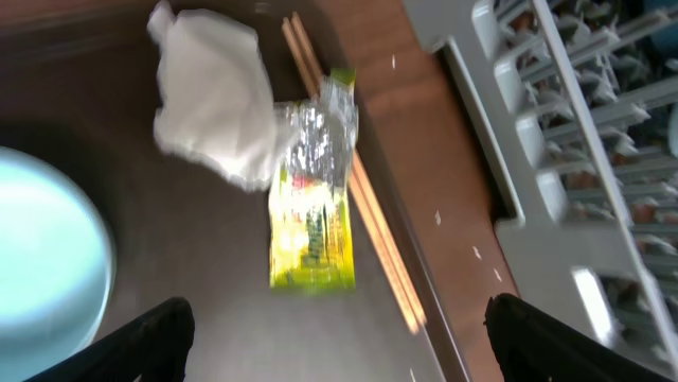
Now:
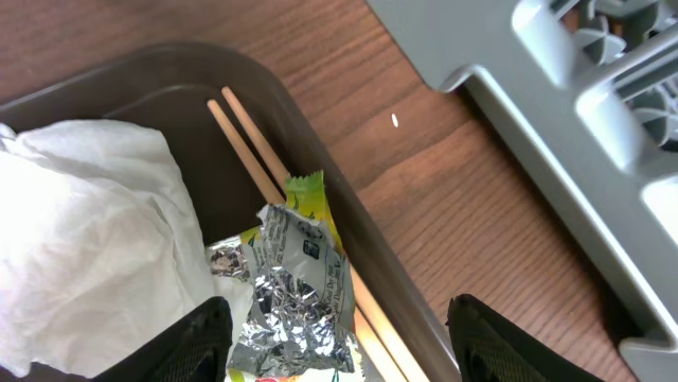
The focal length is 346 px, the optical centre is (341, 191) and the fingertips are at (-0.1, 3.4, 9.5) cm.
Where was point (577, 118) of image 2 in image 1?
[494, 78]
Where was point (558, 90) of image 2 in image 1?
[488, 61]
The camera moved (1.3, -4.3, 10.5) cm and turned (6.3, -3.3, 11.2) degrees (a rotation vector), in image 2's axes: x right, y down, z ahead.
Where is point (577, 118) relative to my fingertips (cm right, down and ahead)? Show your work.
In image 1: (494, 78)
Lens distortion: small
Without the rotation = (494, 78) rotated by (-6.3, 3.3, -11.2) degrees = (491, 87)
Shift in x = 491 − 577 = -86 px
Pixels from centre = 491 − 341 = 150 px
Depth = (focal length × move right − pixels from centre × move ahead) ÷ shift = (346 × 1.3 − 150 × 10.5) ÷ (-86) = (449.8 − 1575) ÷ (-86) = -1125.2 ÷ (-86) = 13.1 cm
Right of the camera ≈ 9.1 cm
Down from the camera ≈ -2.8 cm
From the fingertips = (right, down, depth) − fingertips = (9.1, -2.8, 13.1) − (-0.1, 3.4, 9.5) = (9.2, -6.2, 3.6) cm
Would closing now pinch that exact spot? no
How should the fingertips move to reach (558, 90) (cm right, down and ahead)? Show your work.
In image 1: (488, 61)
Lens distortion: small
Without the rotation = (488, 61) rotated by (-6.3, 3.3, -11.2) degrees = (481, 73)
Shift in x = 481 − 558 = -77 px
Pixels from centre = 481 − 341 = 140 px
Depth = (focal length × move right − pixels from centre × move ahead) ÷ shift = (346 × 1.3 − 140 × 10.5) ÷ (-77) = (449.8 − 1470) ÷ (-77) = -1020.2 ÷ (-77) = 13.2 cm
Right of the camera = (x − centre x) × depth ÷ focal length = (558 − 341) × 13.2 ÷ 346 = 8.3 cm
Down from the camera = (y − centre y) × depth ÷ focal length = (90 − 191) × 13.2 ÷ 346 = -3.9 cm
From the fingertips = (right, down, depth) − fingertips = (8.3, -3.9, 13.2) − (-0.1, 3.4, 9.5) = (8.4, -7.3, 3.7) cm
Would closing now pinch that exact spot? no
